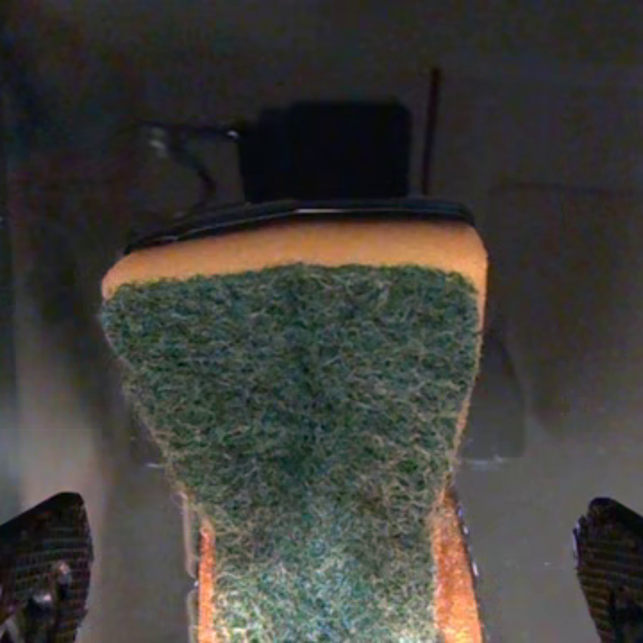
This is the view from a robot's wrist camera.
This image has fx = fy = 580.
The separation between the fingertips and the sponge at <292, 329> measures 41 mm.
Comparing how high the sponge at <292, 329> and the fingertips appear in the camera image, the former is higher.
